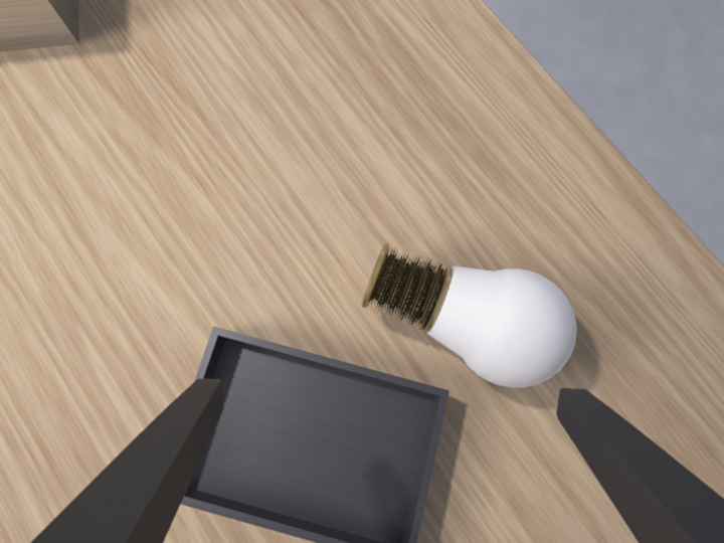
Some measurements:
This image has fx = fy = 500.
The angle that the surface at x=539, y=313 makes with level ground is 6°.
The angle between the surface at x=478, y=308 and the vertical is 74°.
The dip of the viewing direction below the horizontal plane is 75°.
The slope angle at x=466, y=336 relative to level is 49°.
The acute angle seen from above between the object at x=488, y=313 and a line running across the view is 21°.
